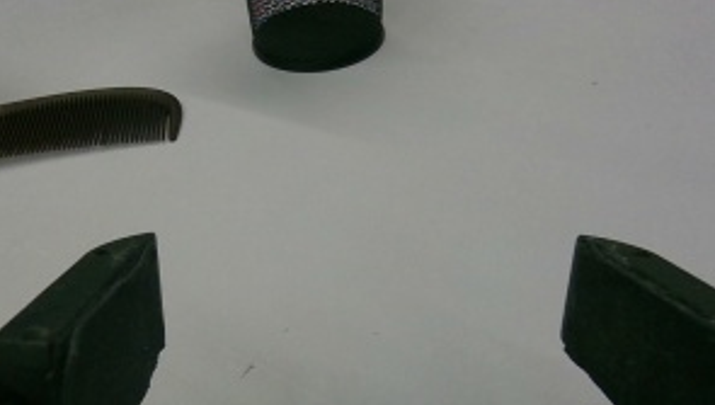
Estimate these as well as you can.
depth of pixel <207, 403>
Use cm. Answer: 16.0 centimetres
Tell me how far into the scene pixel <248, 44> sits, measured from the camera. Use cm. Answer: 34.1 centimetres
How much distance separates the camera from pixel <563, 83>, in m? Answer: 0.287 metres
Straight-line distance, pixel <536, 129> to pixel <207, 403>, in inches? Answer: 7.5 inches
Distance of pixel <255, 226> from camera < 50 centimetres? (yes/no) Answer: yes
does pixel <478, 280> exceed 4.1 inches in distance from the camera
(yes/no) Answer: yes
